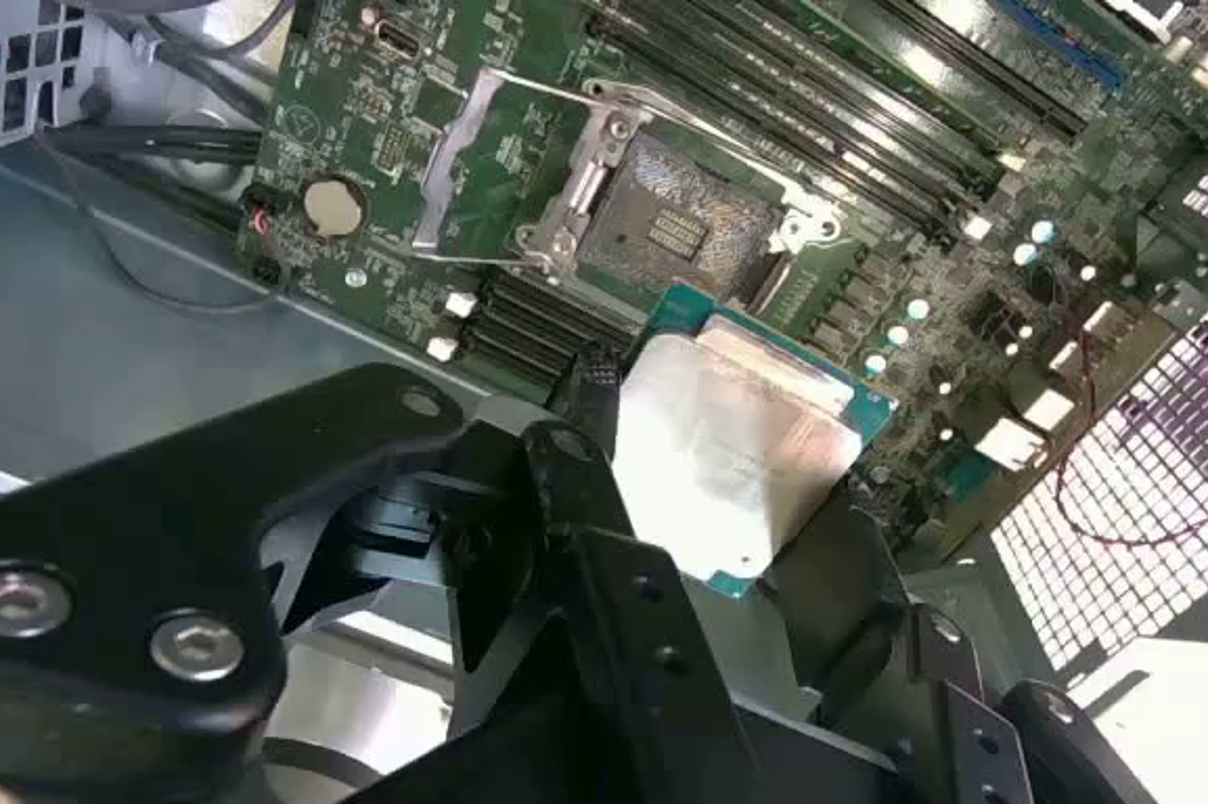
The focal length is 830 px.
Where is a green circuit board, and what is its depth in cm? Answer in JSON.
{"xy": [949, 126], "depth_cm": 27.8}
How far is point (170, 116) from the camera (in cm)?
29.9
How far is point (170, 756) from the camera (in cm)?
5.5
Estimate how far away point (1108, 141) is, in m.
0.281
